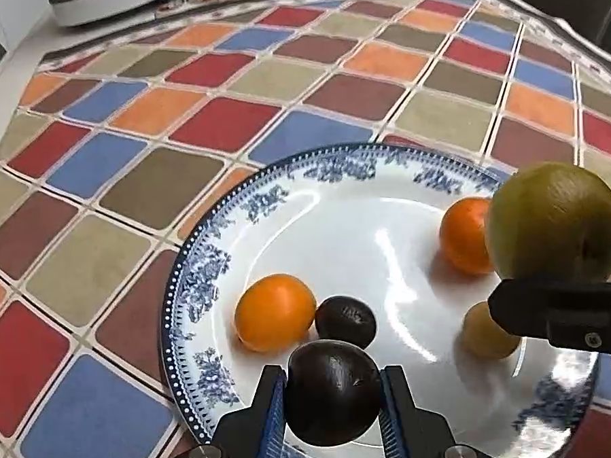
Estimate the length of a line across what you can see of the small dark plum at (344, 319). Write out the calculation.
Actual span ≈ 2.6 cm
Endpoints: (315, 313), (376, 327)
Apparent span = √((376 − 315)² + (327 − 313)²) = 63 px
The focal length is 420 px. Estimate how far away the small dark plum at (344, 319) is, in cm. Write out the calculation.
Depth = focal length × actual span ÷ apparent span = 420 × 2.6 ÷ 63 = 17.3 cm
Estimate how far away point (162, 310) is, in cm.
18.5
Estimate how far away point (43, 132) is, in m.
0.31
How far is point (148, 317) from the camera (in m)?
0.20
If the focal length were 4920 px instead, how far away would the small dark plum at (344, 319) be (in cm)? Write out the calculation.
Depth = focal length × actual span ÷ apparent span = 4920 × 2.6 ÷ 63 = 203.0 cm
